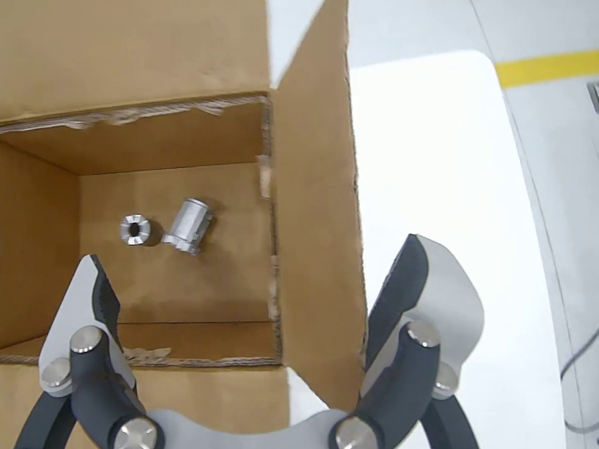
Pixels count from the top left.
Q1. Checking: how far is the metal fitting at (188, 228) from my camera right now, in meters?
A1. 0.36

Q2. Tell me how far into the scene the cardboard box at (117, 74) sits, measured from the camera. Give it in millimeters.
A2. 259

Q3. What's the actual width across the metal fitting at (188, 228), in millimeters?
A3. 39

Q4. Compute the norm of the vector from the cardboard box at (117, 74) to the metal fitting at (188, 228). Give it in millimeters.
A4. 179

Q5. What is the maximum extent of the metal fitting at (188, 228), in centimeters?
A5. 7

